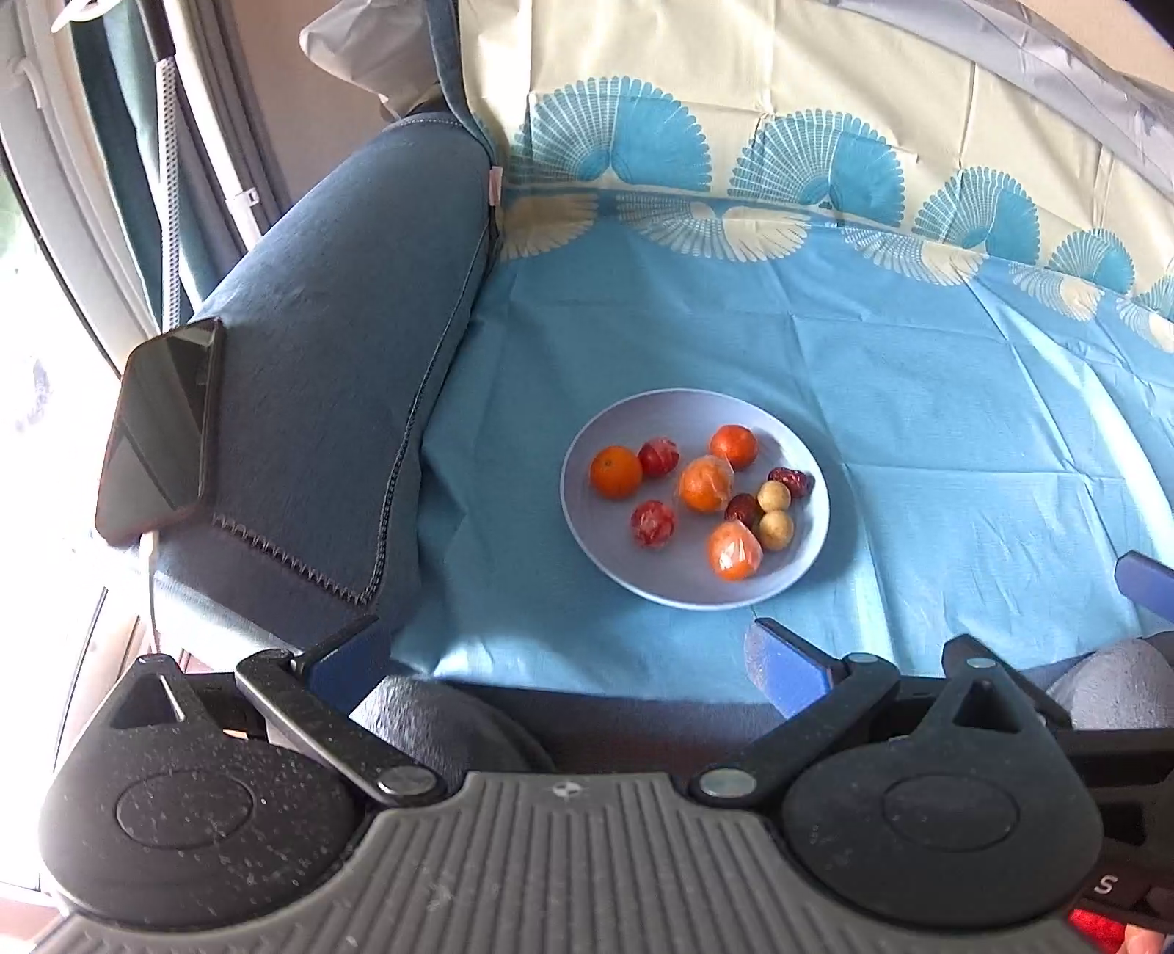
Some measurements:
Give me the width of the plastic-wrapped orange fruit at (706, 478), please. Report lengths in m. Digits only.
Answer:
0.039
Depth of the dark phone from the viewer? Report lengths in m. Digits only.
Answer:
0.222
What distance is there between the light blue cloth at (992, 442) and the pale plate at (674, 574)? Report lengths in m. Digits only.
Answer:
0.366
